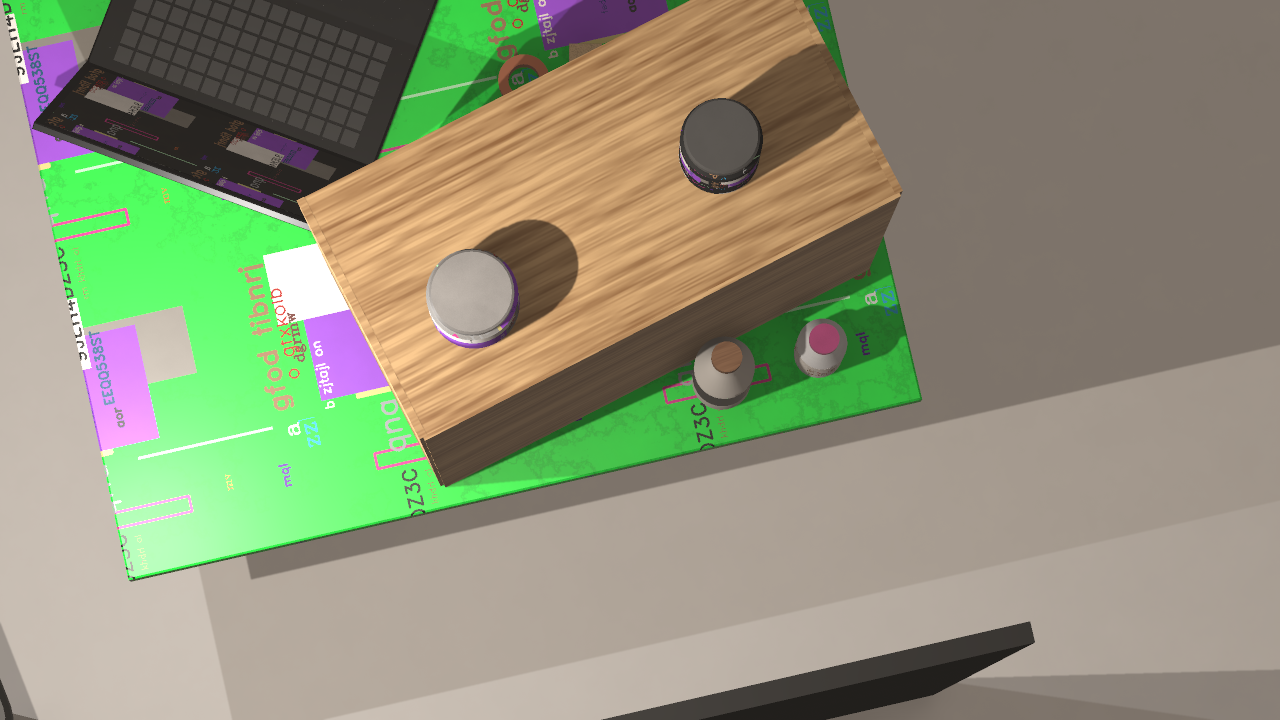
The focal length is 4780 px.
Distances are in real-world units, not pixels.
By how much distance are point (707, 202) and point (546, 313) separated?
0.583 feet

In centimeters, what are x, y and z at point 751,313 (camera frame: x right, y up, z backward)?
(11.0, 4.6, -470.7)

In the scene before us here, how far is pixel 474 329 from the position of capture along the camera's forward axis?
4.234 metres

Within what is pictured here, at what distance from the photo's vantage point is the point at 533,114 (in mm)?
4351

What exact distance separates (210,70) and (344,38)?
14.1cm

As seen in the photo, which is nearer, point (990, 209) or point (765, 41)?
point (765, 41)

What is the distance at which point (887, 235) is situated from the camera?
5828 millimetres

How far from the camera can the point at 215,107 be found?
4886mm

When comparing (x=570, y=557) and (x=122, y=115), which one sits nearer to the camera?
(x=122, y=115)

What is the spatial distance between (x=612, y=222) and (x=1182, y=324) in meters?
1.631

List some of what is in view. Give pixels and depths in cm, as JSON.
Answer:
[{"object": "jar", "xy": [720, 145], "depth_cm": 423.2}, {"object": "bottle", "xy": [820, 348], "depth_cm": 473.4}]

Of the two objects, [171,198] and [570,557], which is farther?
[570,557]

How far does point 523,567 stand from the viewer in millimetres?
5783

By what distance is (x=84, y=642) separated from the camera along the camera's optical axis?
5.770 metres

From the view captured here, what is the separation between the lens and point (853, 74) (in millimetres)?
5848

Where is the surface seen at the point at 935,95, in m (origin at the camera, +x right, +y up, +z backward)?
(0.361, 0.323, -5.846)

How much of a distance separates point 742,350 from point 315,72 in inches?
21.53

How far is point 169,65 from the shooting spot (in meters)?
4.890
